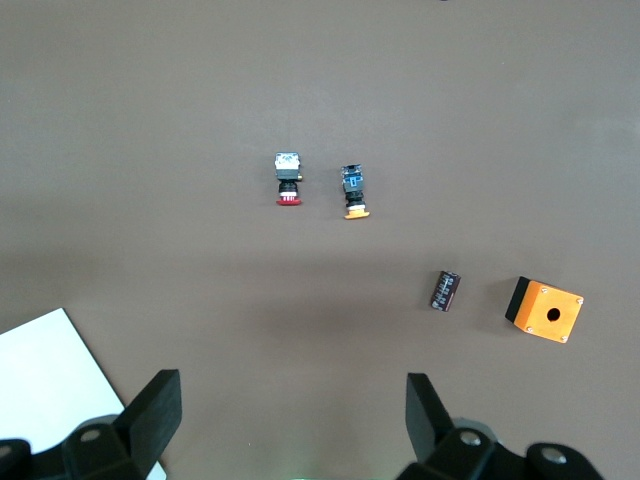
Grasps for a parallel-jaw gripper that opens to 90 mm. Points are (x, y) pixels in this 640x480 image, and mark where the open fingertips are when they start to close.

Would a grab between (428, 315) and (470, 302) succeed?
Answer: No

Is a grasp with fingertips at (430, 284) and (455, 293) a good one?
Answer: Yes

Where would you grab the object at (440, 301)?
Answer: [[425, 280], [463, 293]]

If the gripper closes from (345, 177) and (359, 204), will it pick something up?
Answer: No

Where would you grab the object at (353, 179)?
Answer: [[337, 193], [367, 189]]

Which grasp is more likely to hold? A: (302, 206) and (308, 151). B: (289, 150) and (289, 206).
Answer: B

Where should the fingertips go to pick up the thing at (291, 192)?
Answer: [[271, 179], [307, 178]]

